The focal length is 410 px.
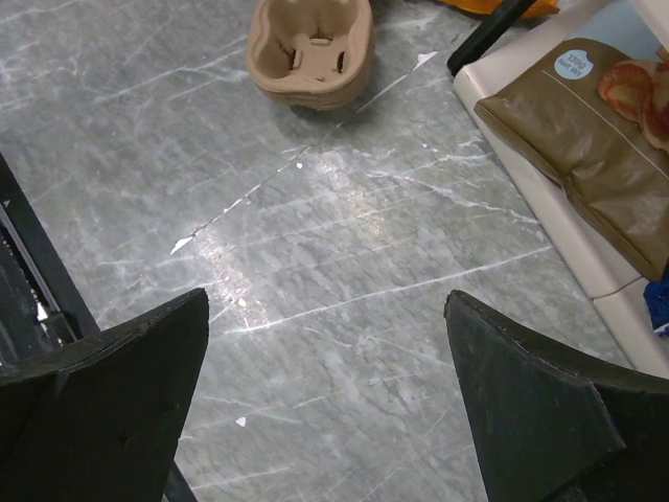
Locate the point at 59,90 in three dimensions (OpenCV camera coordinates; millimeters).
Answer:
(-316, -177, 454)

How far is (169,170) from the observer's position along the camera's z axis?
41.9 cm

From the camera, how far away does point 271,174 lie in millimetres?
404

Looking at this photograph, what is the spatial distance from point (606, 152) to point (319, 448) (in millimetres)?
333

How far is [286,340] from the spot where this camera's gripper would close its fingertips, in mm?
241

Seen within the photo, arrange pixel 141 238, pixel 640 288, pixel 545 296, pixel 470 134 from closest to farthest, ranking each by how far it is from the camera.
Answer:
pixel 640 288
pixel 545 296
pixel 470 134
pixel 141 238

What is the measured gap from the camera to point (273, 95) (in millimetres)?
355

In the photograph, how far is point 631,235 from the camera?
305mm

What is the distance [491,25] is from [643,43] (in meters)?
0.113

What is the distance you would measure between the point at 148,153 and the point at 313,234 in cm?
19.8

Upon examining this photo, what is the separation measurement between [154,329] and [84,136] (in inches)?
16.92

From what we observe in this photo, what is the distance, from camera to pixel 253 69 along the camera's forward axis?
0.350 meters

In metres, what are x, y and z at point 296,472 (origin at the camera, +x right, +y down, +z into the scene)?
(-0.040, 0.196, 0.357)

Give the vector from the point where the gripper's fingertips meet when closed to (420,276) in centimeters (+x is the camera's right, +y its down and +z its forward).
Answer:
(7.6, 0.7, 22.0)

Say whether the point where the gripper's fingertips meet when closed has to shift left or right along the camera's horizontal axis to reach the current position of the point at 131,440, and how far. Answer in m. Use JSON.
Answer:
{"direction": "left", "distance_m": 0.044}

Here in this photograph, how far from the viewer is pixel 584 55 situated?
314 mm

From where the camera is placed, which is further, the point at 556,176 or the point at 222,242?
the point at 222,242

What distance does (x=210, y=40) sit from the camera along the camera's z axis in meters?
0.437

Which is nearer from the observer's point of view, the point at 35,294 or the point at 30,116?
the point at 35,294

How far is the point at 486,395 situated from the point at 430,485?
0.285 meters

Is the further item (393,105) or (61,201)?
(61,201)

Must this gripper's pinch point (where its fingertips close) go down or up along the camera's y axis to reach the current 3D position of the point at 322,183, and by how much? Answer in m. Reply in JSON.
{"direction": "up", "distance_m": 0.081}

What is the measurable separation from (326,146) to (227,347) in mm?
213

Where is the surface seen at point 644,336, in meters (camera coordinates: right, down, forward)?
(0.235, 0.068, 0.316)

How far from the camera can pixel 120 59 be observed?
17.67 inches

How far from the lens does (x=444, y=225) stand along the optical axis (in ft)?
1.227

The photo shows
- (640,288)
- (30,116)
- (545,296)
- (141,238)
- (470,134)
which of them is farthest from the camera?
(30,116)
